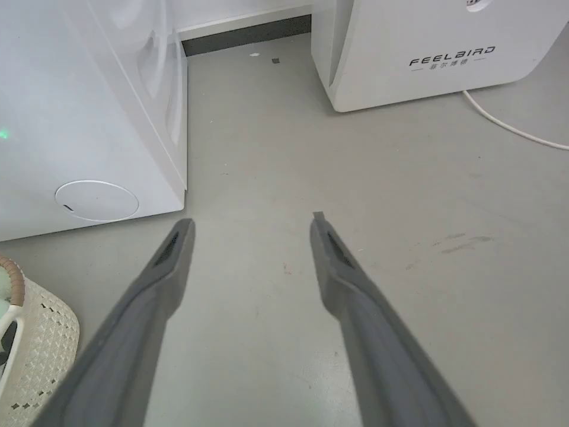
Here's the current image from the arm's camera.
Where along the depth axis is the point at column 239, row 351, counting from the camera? ~38.6 cm.
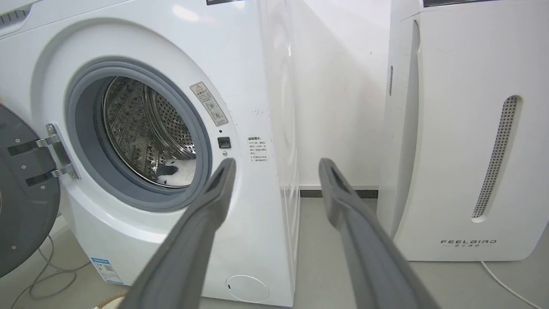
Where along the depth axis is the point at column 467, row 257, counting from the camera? ~59.9 cm.
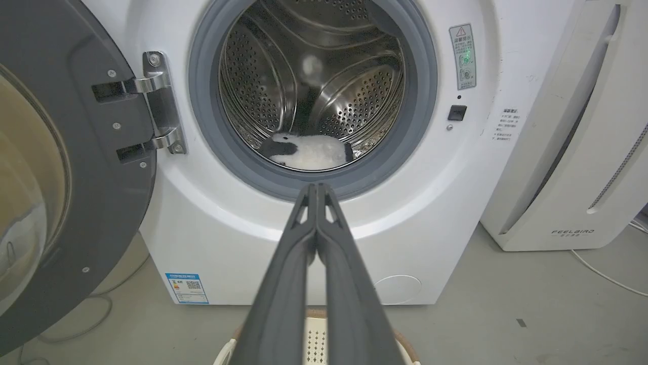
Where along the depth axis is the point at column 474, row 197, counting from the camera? ~41.7 cm.
